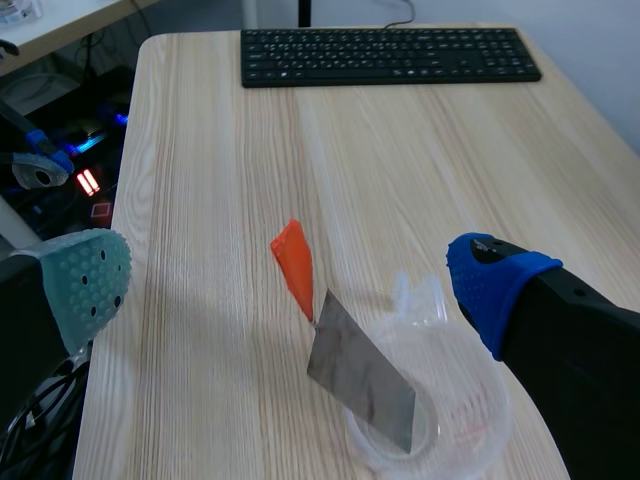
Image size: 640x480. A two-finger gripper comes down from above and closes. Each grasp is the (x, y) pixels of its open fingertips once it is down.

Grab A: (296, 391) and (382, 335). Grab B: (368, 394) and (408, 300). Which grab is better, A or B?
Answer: A

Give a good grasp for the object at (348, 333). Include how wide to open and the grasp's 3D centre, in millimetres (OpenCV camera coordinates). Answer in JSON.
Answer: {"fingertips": [[320, 419], [368, 317]], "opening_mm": 74, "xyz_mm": [13, 82, 252]}

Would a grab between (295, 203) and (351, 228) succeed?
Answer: No

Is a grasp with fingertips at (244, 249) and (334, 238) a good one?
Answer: Yes

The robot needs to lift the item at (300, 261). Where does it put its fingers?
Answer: [[255, 262], [318, 255]]

